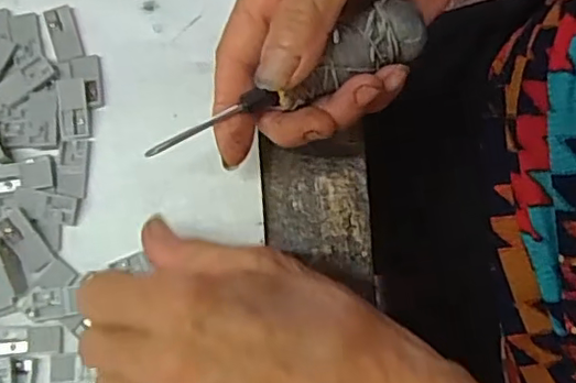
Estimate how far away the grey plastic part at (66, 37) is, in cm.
30.9
